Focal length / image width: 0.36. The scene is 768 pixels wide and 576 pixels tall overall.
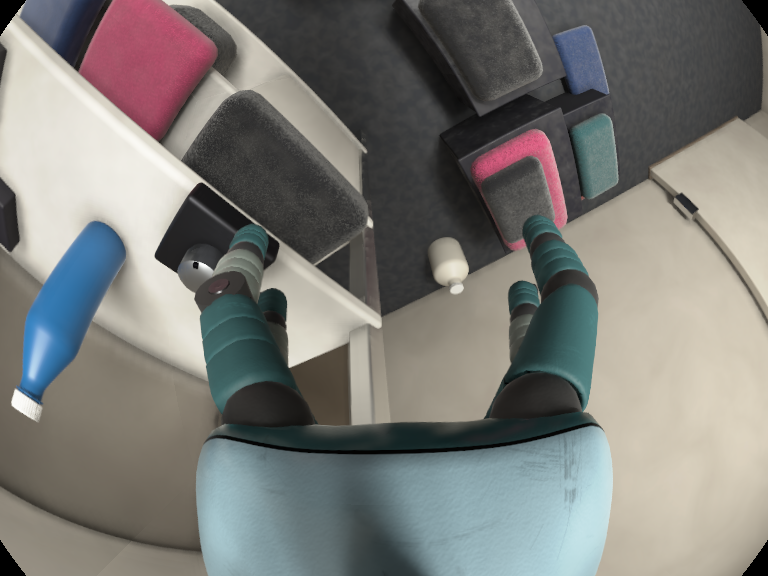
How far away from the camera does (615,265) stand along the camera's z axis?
3.433 ft

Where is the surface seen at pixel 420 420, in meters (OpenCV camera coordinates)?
(0.188, 0.684, 1.310)

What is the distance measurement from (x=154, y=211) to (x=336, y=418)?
1542 millimetres

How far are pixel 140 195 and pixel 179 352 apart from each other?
34.0 cm

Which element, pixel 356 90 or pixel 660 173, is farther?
pixel 660 173

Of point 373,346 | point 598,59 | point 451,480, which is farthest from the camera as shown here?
point 598,59

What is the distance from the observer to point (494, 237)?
1.396 metres

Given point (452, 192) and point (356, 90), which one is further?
point (452, 192)

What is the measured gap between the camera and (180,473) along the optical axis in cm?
34.7

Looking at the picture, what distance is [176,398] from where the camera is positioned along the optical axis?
426 mm

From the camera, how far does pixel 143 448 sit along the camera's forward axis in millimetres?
312

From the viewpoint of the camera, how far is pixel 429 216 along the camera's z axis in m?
1.273

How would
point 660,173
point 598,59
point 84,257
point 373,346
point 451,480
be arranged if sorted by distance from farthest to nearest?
point 660,173, point 598,59, point 373,346, point 84,257, point 451,480

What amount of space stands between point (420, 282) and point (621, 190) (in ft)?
4.586

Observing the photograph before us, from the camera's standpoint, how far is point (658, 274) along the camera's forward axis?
86.4cm

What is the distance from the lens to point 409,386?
146.0 cm

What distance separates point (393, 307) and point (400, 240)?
0.557 meters

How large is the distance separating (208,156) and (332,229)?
219mm

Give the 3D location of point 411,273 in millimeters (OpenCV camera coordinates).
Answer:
(156, -82, 1563)

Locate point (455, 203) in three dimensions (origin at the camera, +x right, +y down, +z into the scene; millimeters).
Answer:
(334, -395, 1223)

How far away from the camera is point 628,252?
1019 millimetres

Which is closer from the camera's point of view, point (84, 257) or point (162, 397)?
point (84, 257)

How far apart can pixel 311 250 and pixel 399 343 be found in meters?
1.299
